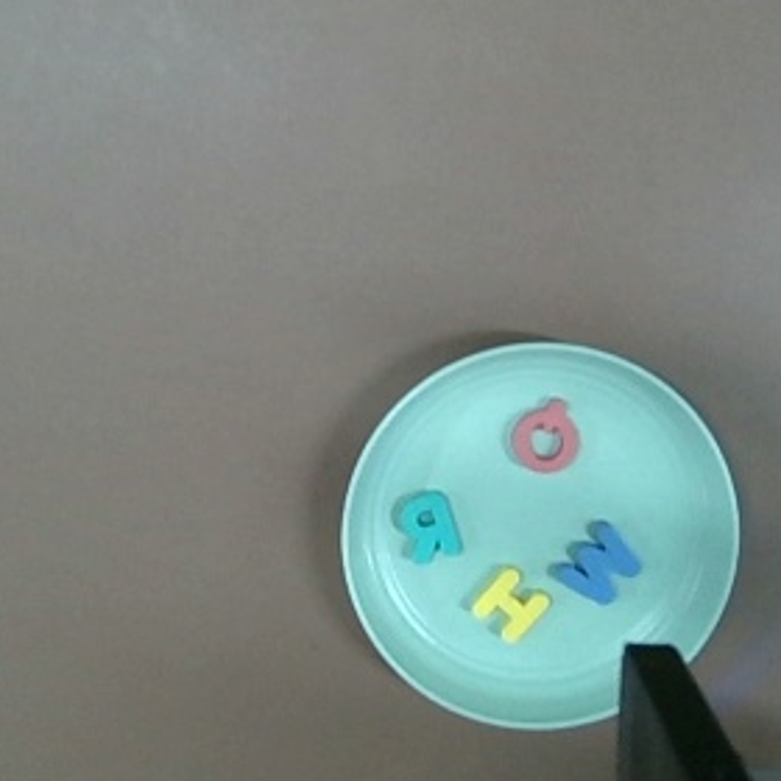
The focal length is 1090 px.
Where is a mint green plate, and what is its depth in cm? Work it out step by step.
Position in the image: (651, 581)
Endpoints: (378, 645), (698, 421)
Size in pixels = sqrt((698 - 378)**2 + (645 - 421)**2) = 391 px
True size ~ 19.7 cm
Depth = focal length * true size / size in pixels = 1090 * 19.7 / 391 = 54.9 cm
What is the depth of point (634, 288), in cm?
55.5
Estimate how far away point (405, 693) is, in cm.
57.6
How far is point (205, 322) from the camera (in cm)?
55.5
